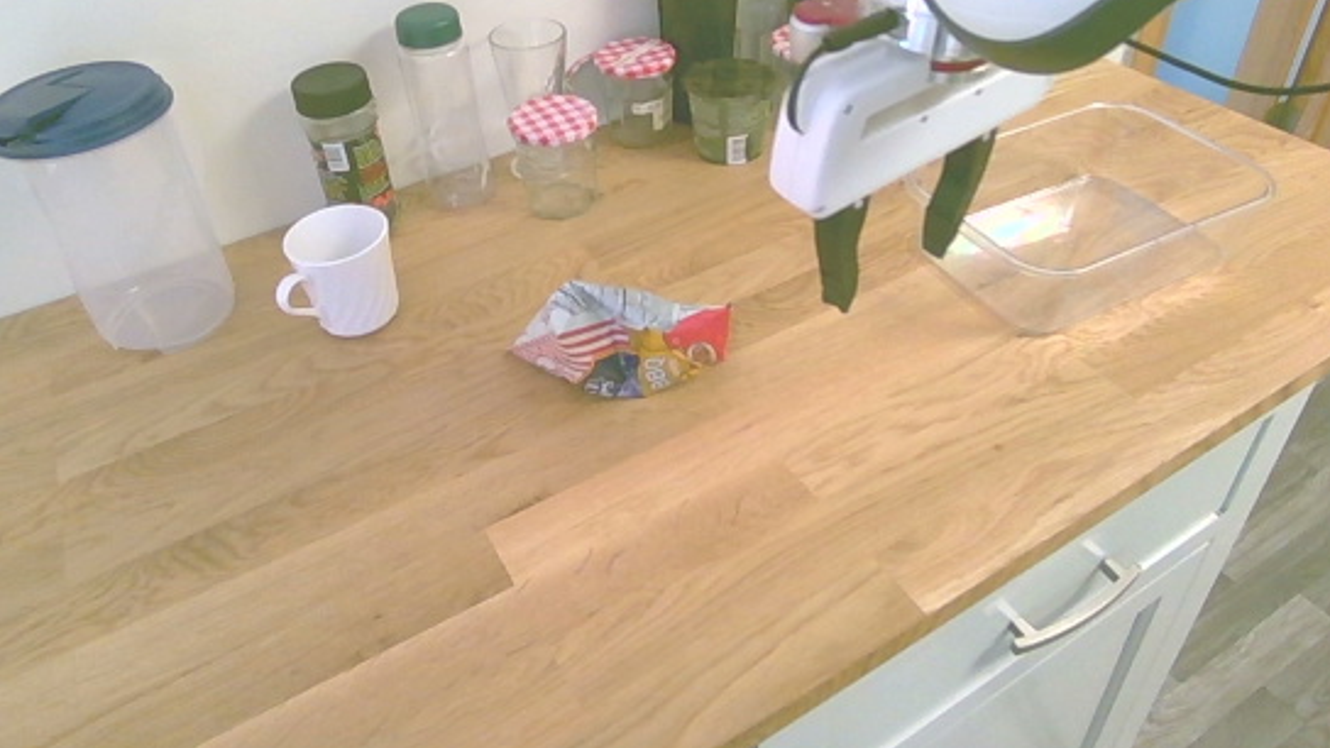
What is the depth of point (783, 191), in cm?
49.3
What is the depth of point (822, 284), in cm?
58.3
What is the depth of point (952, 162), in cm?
57.9
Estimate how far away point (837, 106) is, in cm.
45.5
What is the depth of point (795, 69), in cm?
44.8
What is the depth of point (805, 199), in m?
0.482
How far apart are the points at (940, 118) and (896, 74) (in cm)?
5.8
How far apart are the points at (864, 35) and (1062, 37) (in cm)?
14.3
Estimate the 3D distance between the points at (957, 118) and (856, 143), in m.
0.078
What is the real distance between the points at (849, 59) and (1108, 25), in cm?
15.9
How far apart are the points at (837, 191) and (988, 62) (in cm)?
9.9
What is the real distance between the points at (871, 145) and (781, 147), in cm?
4.6
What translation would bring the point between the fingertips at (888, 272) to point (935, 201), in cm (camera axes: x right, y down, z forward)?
2.9, -4.4, -0.1
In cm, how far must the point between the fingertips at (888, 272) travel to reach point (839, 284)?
5.5
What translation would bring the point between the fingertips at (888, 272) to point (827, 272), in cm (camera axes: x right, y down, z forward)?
-4.5, -0.1, -3.4
